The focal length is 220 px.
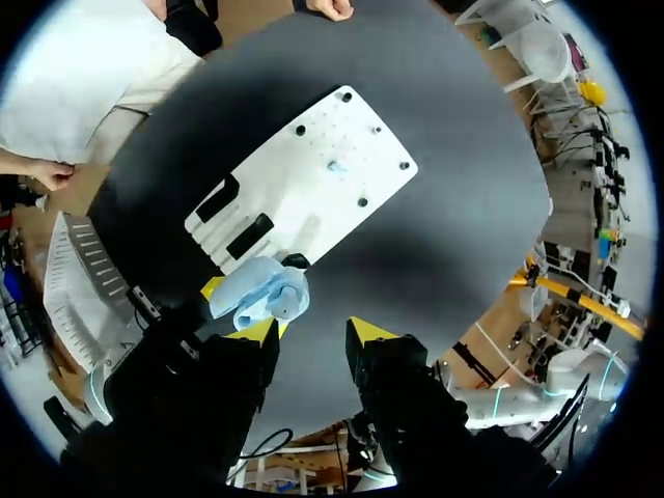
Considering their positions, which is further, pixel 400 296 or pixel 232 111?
pixel 400 296

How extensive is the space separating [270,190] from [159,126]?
21.8cm

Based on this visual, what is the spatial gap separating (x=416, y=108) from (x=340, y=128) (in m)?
0.134

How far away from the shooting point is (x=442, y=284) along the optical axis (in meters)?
0.321

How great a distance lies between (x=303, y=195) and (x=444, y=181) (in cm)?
21.6

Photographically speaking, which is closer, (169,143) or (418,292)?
(169,143)

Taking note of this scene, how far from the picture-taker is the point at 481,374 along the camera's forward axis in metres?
0.607

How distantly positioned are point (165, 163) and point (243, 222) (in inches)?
6.15

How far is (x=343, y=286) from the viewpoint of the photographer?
0.986ft

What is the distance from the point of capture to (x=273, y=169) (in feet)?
0.848

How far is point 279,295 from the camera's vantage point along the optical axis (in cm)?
11.0

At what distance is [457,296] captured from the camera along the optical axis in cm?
33.0

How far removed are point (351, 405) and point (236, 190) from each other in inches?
17.14

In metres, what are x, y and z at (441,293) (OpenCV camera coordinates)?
(0.204, 0.086, 0.324)

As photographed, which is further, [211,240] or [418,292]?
[418,292]

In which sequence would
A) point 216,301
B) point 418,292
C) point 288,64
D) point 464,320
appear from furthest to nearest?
point 464,320 > point 418,292 > point 288,64 > point 216,301

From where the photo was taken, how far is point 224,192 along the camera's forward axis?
23.7 centimetres

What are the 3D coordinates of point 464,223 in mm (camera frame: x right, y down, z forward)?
(238, -31, 307)

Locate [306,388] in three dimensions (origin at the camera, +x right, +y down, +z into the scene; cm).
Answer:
(-2.4, 26.2, 33.0)

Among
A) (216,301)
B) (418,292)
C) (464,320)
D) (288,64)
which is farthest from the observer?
(464,320)

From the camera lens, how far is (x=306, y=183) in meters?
0.266

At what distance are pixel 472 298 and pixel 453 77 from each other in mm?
422

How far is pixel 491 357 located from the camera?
1.340 meters
